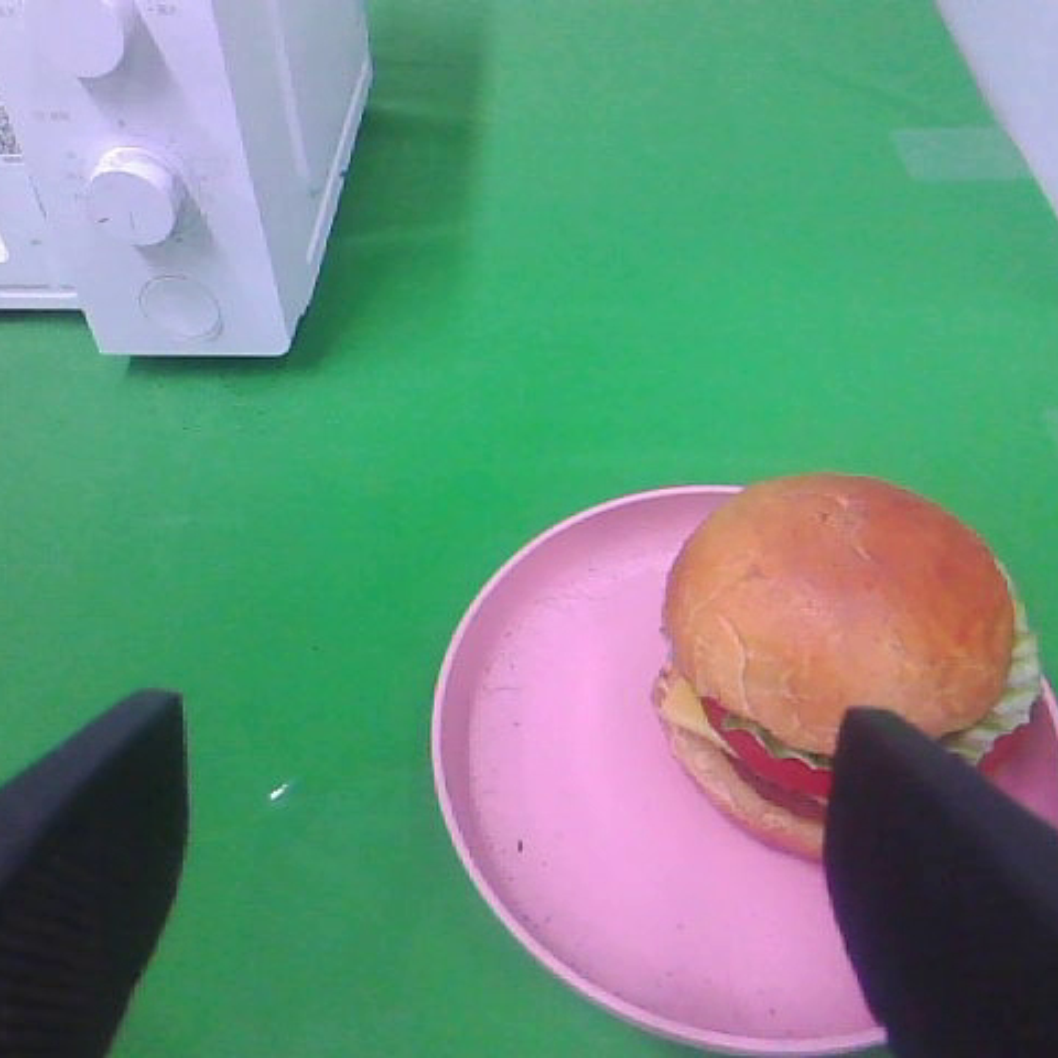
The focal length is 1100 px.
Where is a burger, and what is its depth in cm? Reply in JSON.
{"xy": [838, 629], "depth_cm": 31.2}
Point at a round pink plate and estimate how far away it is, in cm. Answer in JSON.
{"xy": [563, 818], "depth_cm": 36.8}
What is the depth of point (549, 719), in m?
0.393
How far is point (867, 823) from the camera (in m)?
0.122
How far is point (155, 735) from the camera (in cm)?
11.1
